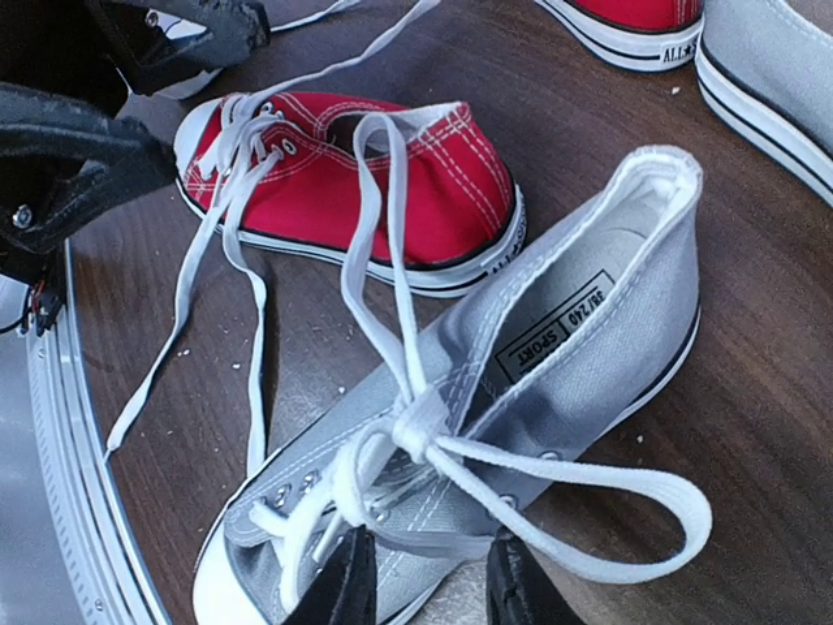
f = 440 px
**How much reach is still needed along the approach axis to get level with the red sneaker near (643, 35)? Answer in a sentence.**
The remaining forward travel before the fingers are even with the red sneaker near (643, 35) is 12.9 cm.

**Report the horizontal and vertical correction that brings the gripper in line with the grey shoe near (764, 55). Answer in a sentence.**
The alignment correction needed for the grey shoe near (764, 55) in the end effector's frame is 12.6 cm right and 12.9 cm up.

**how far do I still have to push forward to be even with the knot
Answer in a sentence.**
The knot lies ahead of the gripper tips, along the gripper axis, by 1.0 cm.

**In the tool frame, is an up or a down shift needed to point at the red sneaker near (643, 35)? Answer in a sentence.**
In the gripper frame, the vertical direction toward the red sneaker near (643, 35) is up.

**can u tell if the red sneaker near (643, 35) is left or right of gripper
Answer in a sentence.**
Relative to my fingers, the red sneaker near (643, 35) is on my right.

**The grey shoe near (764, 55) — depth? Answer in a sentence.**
The camera sees the grey shoe near (764, 55) at a depth of 11.1 cm.

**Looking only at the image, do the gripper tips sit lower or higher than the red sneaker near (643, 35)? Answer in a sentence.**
In the image, the gripper tips appear lower than the red sneaker near (643, 35).

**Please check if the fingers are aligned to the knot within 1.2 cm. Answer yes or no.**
no

